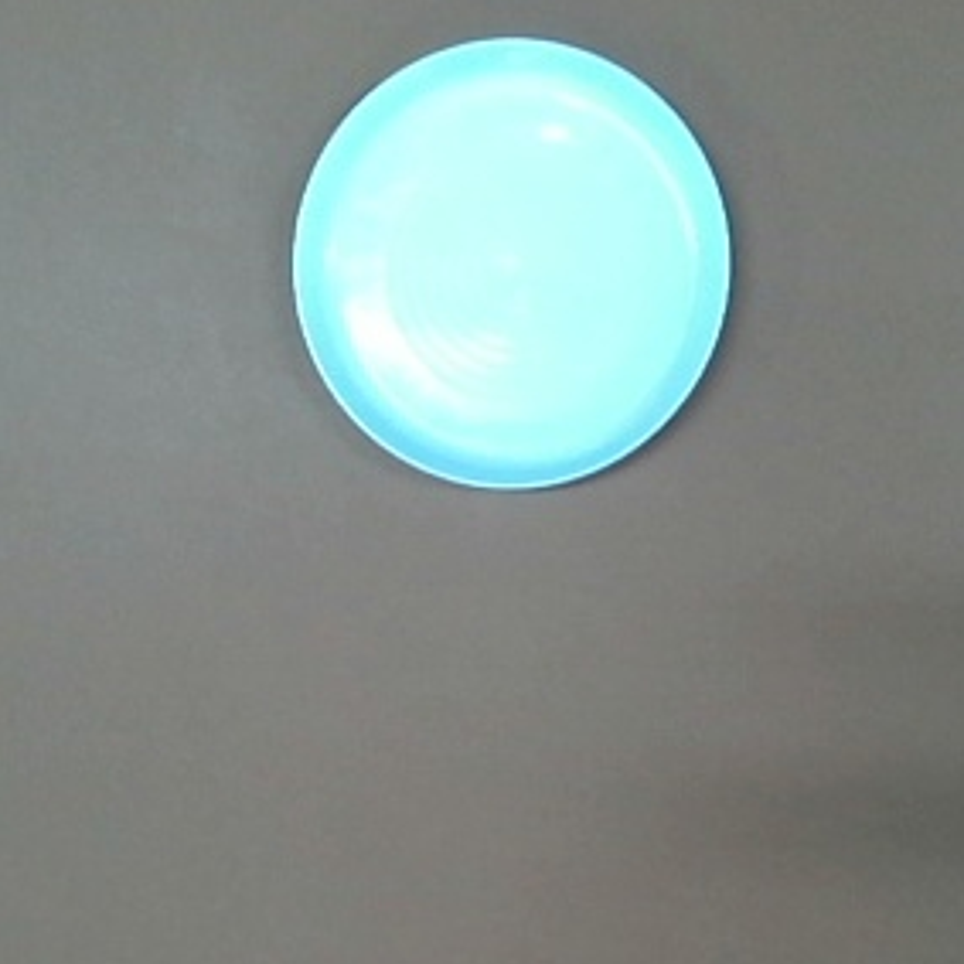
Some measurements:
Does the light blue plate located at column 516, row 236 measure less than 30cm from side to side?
yes

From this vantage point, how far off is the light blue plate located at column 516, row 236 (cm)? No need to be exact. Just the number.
57

